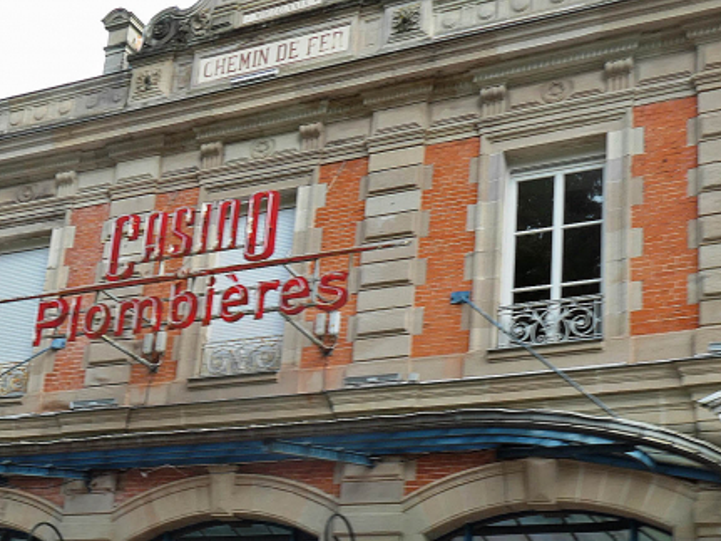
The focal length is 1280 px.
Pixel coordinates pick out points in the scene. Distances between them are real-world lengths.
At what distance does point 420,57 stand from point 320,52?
1521 millimetres

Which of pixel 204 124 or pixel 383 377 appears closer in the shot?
pixel 383 377

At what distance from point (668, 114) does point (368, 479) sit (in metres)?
4.50

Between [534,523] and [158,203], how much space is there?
235 inches

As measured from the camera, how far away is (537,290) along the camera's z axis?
492 inches

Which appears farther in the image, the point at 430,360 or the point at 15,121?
the point at 15,121

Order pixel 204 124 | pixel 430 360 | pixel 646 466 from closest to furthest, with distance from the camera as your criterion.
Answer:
1. pixel 646 466
2. pixel 430 360
3. pixel 204 124

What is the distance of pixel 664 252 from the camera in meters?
11.9

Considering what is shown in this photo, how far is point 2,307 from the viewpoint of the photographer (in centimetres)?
1549

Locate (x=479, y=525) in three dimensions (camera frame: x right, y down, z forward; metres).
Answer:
(1.08, 2.32, 11.80)

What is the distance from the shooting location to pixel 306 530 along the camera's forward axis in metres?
12.2

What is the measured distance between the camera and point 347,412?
41.0ft

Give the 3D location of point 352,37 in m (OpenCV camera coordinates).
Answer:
(-0.10, -2.62, 14.46)

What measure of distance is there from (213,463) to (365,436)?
5.79 ft

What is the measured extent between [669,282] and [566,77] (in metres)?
2.57

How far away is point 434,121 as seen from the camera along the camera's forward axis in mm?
13628

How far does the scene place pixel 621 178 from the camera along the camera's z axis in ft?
40.7

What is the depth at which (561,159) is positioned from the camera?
42.8ft

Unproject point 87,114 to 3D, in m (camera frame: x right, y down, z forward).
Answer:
(-3.42, -1.95, 15.92)

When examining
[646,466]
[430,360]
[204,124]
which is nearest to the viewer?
[646,466]

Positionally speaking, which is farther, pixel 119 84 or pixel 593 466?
pixel 119 84

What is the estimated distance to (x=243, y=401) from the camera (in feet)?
42.8

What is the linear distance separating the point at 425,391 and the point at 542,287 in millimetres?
1503
